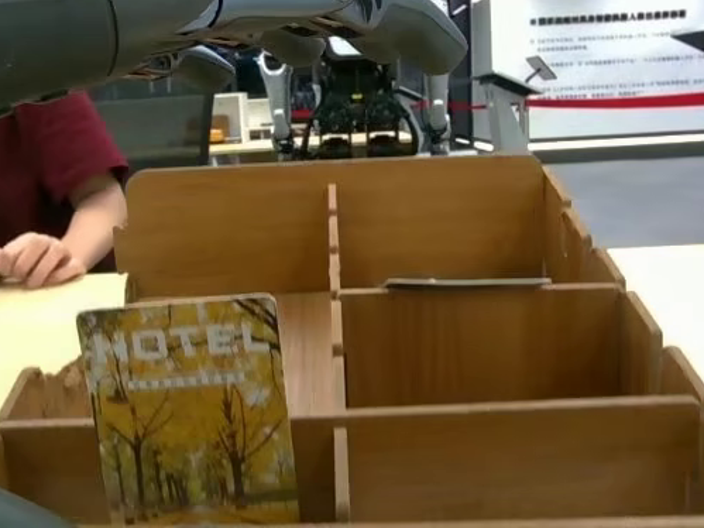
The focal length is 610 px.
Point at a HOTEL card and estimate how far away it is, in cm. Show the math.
Pixel: (185, 408)
Edge pixels: (95, 425), (286, 403)
Size in pixels = √((286 - 95)² + (425 - 403)²) = 192 px
Actual size ≈ 5.3 cm
Depth = focal length · actual size / size in pixels = 610 · 5.3 / 192 = 16.8 cm
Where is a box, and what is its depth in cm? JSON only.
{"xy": [490, 219], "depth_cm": 27.4}
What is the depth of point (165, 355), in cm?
16.2
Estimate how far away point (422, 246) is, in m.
0.278
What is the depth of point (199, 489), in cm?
16.8
